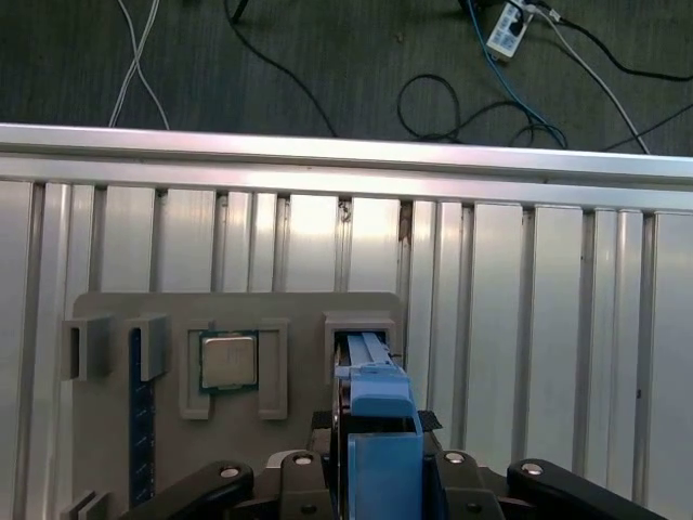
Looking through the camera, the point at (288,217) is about 283 mm away.
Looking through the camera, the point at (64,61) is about 1145 mm away.
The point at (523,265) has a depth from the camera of 282 mm.
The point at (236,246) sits 279 mm from the camera.
